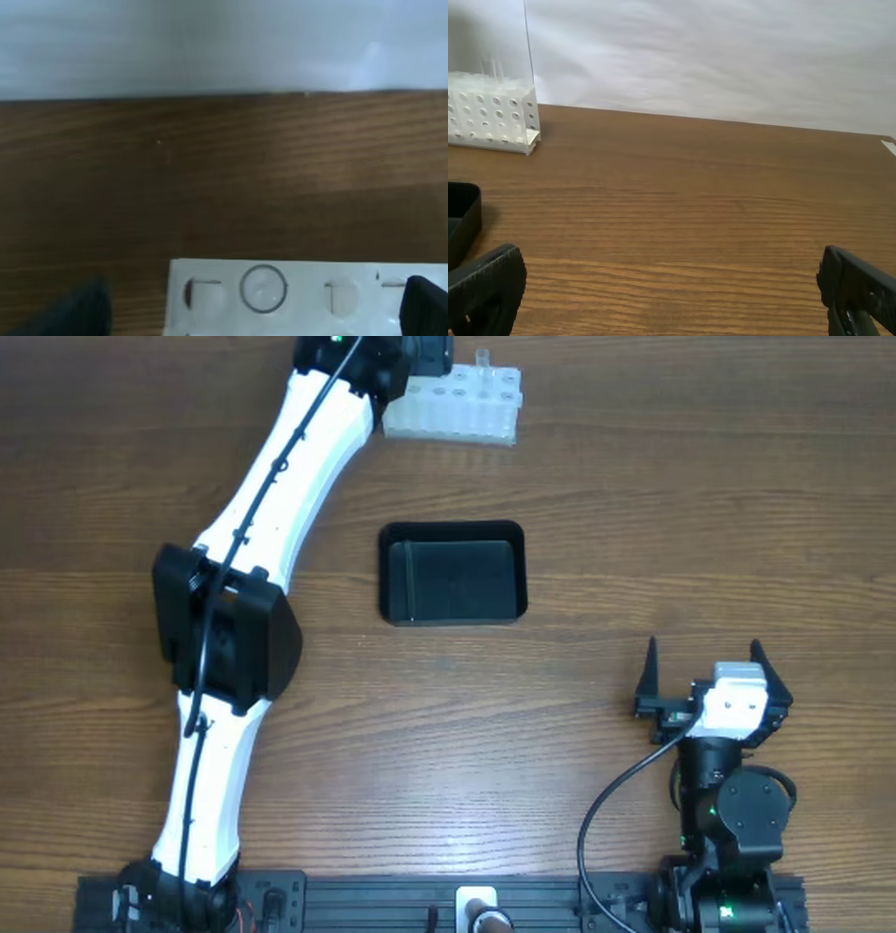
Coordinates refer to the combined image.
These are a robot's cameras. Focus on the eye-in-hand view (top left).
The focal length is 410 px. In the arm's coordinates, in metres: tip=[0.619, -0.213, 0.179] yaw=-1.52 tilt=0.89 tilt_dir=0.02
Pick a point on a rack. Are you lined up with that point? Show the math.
Rack: pixel (366, 321)
Spot straight below the gripper: (247, 318)
Gap right in the picture ≈ 0.052 m
Gap up in the picture ≈ 0.000 m
Picture right, in the arm's axes = (cos(yaw), sin(yaw)) = (cos(-1.52), sin(-1.52)) = (0.051, -0.999)
Picture up, in the arm's axes = (-sin(yaw), cos(yaw)) = (0.999, 0.051)
Move = gap right · picture right + gap up · picture up = 0.052 · (0.051, -0.999) + 0.000 · (0.999, 0.051) = (0.003, -0.052) m
Goal = tip + move = (0.619, -0.213) + (0.003, -0.052) = (0.622, -0.265) m
Length of the move = √(0.003² + (-0.052)²) = 0.052 m
Lined up (within 0.02 m)? 0.052 ≥ 0.02, so no
